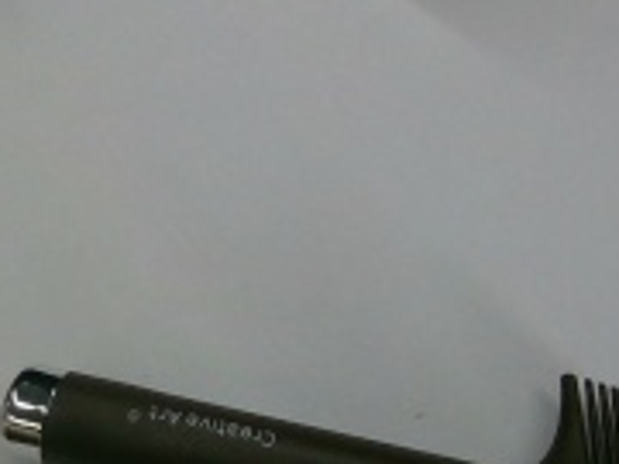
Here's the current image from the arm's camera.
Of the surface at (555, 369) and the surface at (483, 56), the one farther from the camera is the surface at (483, 56).
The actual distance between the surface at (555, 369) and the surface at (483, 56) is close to 4.5 inches.
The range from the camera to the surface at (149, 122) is 8.8 inches.
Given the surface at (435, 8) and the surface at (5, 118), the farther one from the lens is the surface at (435, 8).
